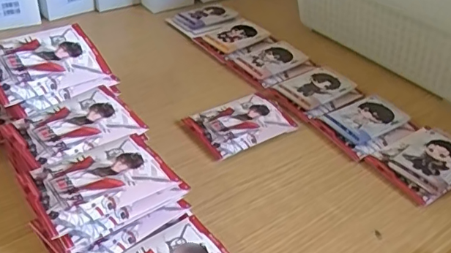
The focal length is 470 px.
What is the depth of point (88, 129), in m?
0.397
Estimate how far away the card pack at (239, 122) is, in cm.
49.0
